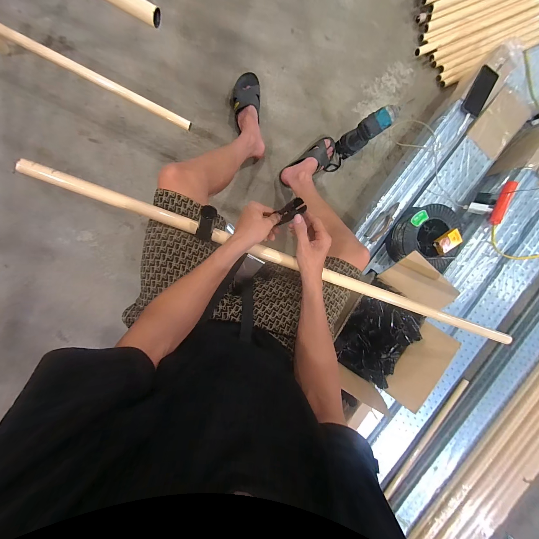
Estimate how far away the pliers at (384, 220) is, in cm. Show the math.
Edges: (399, 203), (367, 240)
Real span across the line of sight ≈ 17.5 cm
Apparent span = √((399 - 367)² + (240 - 203)²) = 49 px
Focal length ≈ 230 px
Depth = focal length × real span / apparent span = 230 × 17.5 / 49 = 82.1 cm
